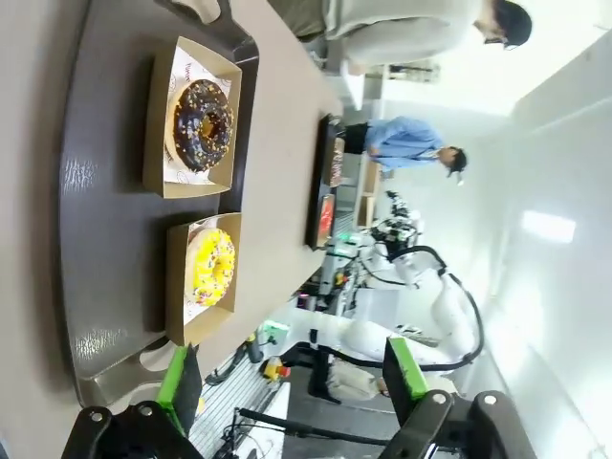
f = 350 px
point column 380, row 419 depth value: 3.84 metres
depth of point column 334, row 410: 3.92 metres
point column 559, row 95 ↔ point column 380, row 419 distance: 4.21 metres
